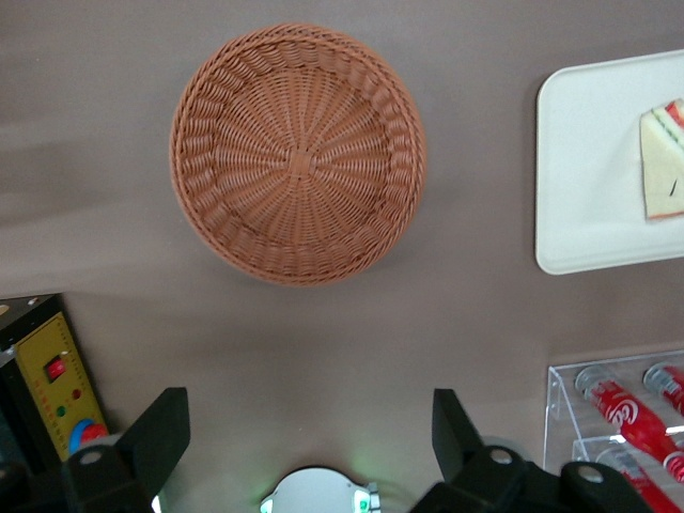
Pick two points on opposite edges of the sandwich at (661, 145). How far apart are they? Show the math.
True size ≈ 14.4 cm
Edge pixels: (661, 106), (661, 218)
Size in the image = 218 − 106 = 112 px
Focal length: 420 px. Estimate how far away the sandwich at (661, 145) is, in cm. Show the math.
Depth = focal length × true size ÷ size in the image = 420 × 14.4 ÷ 112 = 54.0 cm
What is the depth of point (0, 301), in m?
0.567
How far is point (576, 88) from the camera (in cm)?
50.4
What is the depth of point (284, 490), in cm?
67.1
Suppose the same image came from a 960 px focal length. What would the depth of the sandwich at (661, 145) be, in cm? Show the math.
Depth = focal length × true size ÷ size in the image = 960 × 14.4 ÷ 112 = 123.4 cm
